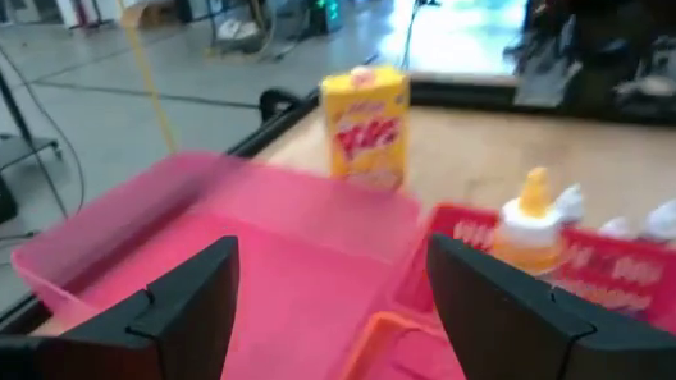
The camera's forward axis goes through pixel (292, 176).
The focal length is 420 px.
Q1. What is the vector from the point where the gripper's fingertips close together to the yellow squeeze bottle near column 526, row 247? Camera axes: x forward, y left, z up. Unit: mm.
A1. [108, -114, -18]

